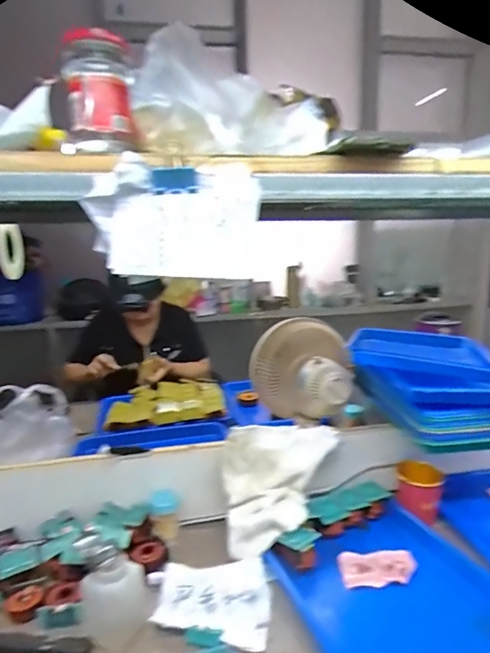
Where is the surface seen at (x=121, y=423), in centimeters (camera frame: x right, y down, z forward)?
(-30.7, 23.9, 105.3)

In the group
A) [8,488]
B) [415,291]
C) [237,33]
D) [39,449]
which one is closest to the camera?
[8,488]

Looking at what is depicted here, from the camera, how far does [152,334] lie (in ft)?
4.988

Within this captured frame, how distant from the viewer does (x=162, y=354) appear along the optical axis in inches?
59.40

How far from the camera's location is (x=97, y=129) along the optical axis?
435 millimetres

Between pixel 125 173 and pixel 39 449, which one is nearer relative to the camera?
pixel 125 173

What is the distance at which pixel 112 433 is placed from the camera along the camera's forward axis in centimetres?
104.1

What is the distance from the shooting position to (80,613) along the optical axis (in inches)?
20.90

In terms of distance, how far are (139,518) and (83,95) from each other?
586mm

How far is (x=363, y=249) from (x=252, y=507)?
2.325 m

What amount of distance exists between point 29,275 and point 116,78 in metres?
1.753

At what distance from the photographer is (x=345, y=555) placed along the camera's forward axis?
624mm

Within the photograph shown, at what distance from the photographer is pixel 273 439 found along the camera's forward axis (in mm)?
691

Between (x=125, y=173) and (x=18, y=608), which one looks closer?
(x=125, y=173)

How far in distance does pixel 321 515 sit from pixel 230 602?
0.191m

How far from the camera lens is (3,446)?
0.774 meters

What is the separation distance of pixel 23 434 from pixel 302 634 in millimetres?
556

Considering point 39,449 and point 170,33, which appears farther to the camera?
point 39,449

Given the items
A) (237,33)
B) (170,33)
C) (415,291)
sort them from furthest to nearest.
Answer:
(415,291) > (237,33) > (170,33)

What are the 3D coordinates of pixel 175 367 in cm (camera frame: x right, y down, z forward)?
(-23.2, 13.7, 142.4)

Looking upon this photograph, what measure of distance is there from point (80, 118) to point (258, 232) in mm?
1800

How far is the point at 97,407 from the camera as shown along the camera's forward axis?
1254 millimetres

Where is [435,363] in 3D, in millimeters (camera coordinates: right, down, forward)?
(314, 62, 702)
